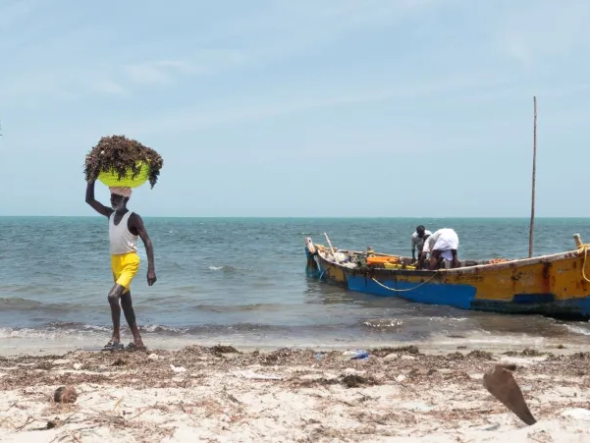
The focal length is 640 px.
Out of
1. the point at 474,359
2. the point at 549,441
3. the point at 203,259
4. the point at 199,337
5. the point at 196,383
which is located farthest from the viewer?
the point at 203,259

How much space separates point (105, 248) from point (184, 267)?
11109 mm

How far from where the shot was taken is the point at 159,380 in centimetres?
483

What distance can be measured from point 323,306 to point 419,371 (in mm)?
7063

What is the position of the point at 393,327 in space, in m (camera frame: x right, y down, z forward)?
(1.52, 1.64, 10.01)

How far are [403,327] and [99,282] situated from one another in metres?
9.05

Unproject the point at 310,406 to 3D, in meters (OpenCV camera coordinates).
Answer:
(0.10, 1.20, 4.16)

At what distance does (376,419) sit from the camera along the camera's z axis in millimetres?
3870

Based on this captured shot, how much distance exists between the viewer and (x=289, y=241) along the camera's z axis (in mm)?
42516

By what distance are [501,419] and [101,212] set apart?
4.43 metres

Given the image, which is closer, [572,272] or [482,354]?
[482,354]

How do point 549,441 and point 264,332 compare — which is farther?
point 264,332

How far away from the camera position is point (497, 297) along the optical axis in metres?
11.3

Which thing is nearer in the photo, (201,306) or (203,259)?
(201,306)

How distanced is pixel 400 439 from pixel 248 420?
912mm

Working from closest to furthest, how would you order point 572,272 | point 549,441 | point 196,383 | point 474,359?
point 549,441
point 196,383
point 474,359
point 572,272

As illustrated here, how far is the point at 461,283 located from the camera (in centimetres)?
1167

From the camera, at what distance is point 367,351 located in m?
7.22

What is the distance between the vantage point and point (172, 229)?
72.7m

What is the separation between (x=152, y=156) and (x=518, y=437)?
167 inches

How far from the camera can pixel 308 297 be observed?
552 inches

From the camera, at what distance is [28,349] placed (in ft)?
24.2

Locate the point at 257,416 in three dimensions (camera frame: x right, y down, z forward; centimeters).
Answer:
(-23, 119, 390)
